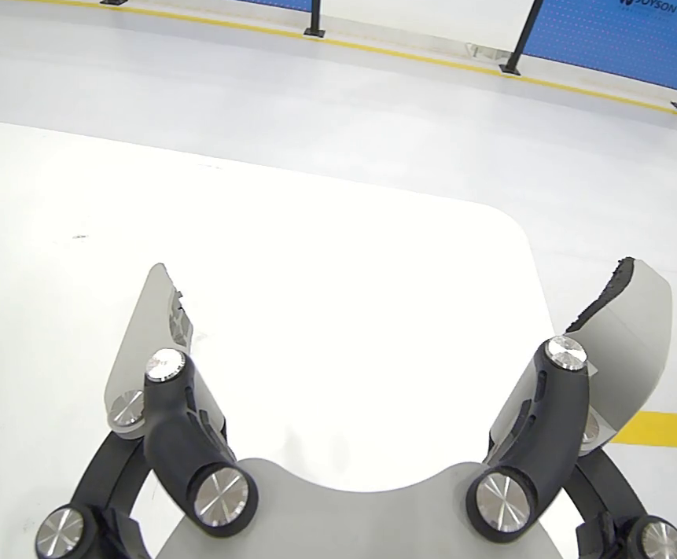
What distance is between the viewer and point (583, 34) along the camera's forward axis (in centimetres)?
214.4

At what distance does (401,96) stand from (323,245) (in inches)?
73.32

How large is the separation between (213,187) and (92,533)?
0.37 meters

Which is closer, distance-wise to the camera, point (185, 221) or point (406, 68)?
point (185, 221)

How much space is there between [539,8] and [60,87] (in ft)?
8.69

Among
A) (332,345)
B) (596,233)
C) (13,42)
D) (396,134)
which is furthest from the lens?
(13,42)

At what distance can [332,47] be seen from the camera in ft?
7.33

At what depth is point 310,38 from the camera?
7.518 feet

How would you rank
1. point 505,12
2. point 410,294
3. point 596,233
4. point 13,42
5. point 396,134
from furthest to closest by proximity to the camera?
point 505,12, point 13,42, point 396,134, point 596,233, point 410,294

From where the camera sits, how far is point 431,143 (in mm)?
1687

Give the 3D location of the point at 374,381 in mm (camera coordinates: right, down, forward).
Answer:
(22, 78, 290)

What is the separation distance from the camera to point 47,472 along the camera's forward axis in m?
0.24

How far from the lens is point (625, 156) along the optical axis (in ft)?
6.10

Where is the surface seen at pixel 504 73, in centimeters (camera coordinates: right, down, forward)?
(108.9, -139.4, 235.1)

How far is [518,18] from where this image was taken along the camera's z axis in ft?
7.04

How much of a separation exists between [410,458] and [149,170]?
0.38m

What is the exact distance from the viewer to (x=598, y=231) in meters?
1.45

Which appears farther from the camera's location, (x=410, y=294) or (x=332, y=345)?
(x=410, y=294)

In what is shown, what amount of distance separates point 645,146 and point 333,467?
103.42 inches

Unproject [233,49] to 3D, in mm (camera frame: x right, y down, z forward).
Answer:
(-628, -1285, 2056)

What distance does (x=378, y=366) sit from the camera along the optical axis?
11.71 inches

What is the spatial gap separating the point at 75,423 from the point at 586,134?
8.085 ft

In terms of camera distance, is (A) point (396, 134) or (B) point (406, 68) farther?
(B) point (406, 68)
